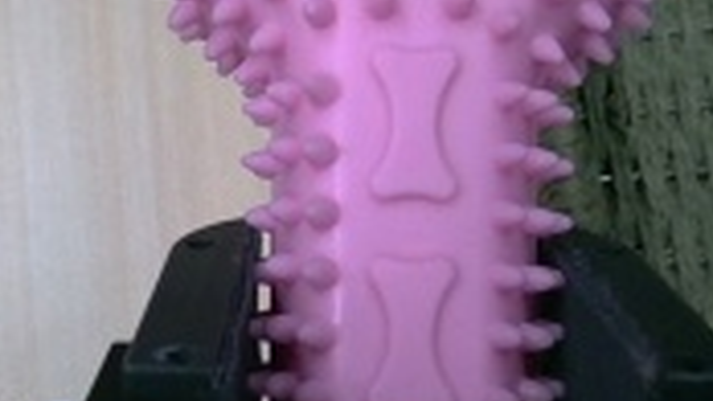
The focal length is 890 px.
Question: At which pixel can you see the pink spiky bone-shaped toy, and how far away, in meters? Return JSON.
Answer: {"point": [407, 243], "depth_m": 0.074}

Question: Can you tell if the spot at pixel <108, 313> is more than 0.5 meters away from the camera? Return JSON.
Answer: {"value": false}

